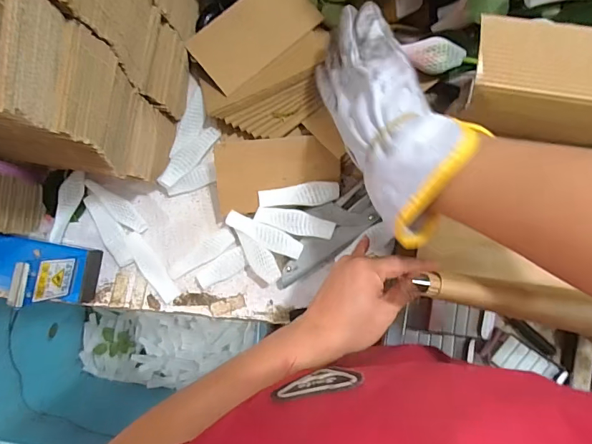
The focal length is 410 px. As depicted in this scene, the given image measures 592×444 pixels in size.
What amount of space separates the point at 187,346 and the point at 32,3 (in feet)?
3.739

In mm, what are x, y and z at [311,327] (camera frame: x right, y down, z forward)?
(13, 85, 332)

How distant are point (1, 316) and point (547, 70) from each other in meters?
1.193

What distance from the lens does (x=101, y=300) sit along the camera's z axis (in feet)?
1.600

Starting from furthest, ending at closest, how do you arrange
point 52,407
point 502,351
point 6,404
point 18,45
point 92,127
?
1. point 52,407
2. point 6,404
3. point 502,351
4. point 92,127
5. point 18,45

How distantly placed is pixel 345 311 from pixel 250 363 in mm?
84

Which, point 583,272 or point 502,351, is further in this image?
point 502,351

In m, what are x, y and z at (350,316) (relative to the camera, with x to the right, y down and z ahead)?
(0.044, 0.076, 0.332)

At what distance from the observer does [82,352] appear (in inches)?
51.47

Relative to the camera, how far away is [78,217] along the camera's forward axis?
19.24 inches

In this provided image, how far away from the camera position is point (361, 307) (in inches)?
13.11

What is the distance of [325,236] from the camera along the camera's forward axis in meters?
0.438

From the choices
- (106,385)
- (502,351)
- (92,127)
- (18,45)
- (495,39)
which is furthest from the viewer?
(106,385)

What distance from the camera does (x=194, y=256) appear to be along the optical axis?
479 mm

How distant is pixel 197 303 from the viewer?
1.588ft

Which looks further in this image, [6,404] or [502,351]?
[6,404]

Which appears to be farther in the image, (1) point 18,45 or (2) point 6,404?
(2) point 6,404

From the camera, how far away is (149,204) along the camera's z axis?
1.597ft

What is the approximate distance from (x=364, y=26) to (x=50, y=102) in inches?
9.52

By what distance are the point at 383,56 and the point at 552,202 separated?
0.168 m

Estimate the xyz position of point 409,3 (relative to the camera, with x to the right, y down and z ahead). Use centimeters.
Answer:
(12.5, -23.9, 45.2)

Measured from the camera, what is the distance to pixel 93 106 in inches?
12.55

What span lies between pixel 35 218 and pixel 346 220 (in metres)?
0.361
